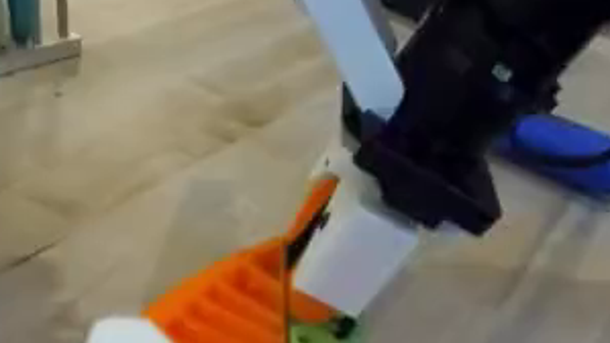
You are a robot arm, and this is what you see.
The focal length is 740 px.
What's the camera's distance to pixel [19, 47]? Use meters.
0.589 m, roughly.
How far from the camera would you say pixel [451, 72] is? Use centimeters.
It's roughly 28.9 cm from the lens.
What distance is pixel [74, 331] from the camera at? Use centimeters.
36.9 cm.
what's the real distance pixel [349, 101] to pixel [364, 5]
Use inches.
About 1.9 in apart.
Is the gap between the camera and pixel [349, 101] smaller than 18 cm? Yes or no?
no
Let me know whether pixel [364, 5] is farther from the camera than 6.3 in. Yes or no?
yes
